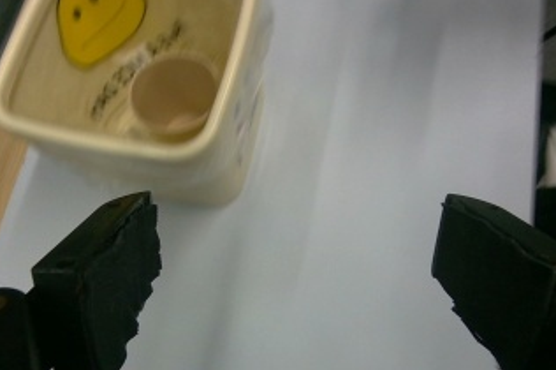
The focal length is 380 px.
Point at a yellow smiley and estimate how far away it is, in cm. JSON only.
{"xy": [99, 23], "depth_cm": 32.1}
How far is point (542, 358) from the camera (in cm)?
6.8
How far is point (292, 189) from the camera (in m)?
0.370
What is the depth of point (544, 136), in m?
0.399
